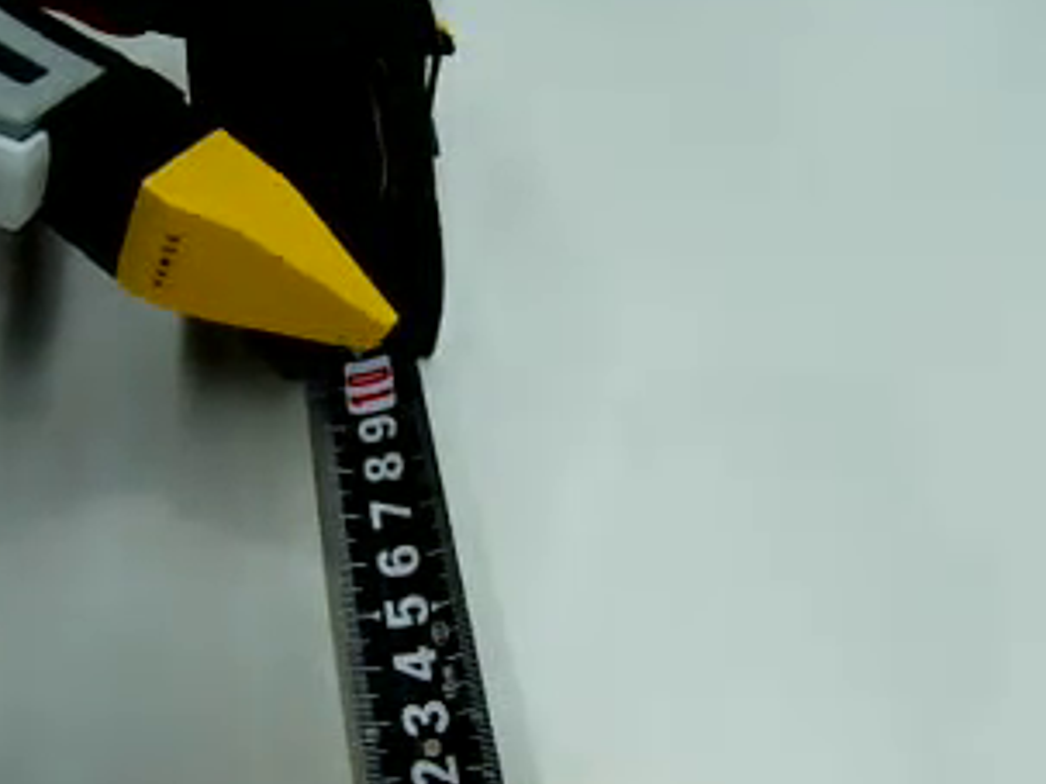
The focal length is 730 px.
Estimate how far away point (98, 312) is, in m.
0.176
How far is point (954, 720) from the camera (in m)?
0.123
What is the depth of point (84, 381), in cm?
16.7
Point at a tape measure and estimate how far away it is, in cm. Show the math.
Location: (422, 733)
Edge pixels: (339, 643), (468, 617)
Apparent size = sqrt((468 - 339)^2 + (643 - 617)^2) = 132 px
Physical size: about 2.2 cm
Distance from the camera = focal length * physical size / apparent size = 730 * 2.2 / 132 = 12.2 cm
